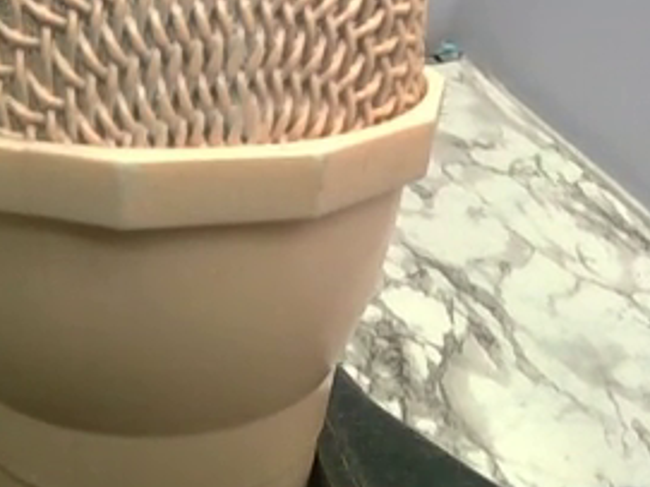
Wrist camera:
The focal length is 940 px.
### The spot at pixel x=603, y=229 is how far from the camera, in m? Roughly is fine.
Depth: 0.80 m.

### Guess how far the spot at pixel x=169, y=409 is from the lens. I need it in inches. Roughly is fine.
Somewhere near 3 in.

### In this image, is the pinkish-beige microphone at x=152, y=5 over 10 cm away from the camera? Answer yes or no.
No.

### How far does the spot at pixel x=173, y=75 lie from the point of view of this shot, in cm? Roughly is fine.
Roughly 7 cm.

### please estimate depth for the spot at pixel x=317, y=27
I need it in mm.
72 mm from the camera.

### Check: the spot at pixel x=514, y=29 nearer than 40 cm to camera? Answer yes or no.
No.

